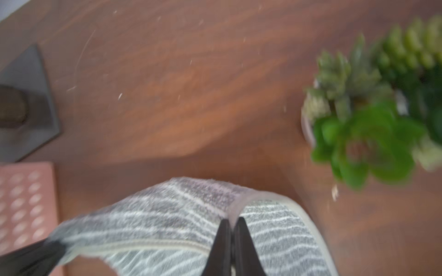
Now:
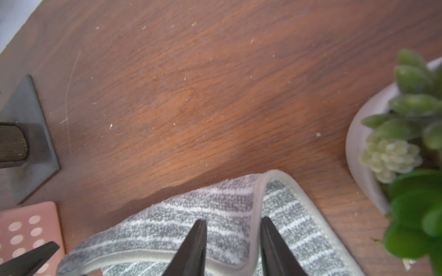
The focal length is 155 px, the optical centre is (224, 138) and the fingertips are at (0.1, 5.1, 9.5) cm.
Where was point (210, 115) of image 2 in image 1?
[209, 92]
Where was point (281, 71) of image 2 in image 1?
[263, 64]
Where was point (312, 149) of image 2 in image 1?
[280, 118]
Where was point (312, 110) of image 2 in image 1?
[282, 92]
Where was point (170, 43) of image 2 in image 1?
[181, 34]
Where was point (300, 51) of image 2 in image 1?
[276, 51]
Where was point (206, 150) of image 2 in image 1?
[204, 118]
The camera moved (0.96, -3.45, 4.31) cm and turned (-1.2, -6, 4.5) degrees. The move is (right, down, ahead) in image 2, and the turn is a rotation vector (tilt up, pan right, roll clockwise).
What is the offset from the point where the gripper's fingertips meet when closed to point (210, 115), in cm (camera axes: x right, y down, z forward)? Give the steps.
Same point in image 1: (209, 92)
Lens distortion: small, but non-square pixels can throw off triangulation
Estimated depth ~ 13.8 cm
Right of the camera ~ -1.2 cm
Down from the camera ~ -1.9 cm
From the fingertips = (right, down, depth) - fingertips = (-1.2, -1.9, 13.8) - (0.1, 5.1, 9.5) = (-1.3, -7.0, 4.3) cm
Between the fingers? no
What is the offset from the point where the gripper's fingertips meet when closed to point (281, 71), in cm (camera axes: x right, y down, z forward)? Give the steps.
Same point in image 1: (263, 64)
Lens distortion: small, but non-square pixels can throw off triangulation
Estimated depth ~ 11.7 cm
Right of the camera ~ 4.3 cm
Down from the camera ~ -4.7 cm
From the fingertips = (right, down, depth) - fingertips = (4.3, -4.7, 11.7) - (0.1, 5.1, 9.5) = (4.2, -9.8, 2.2) cm
Between the fingers? no
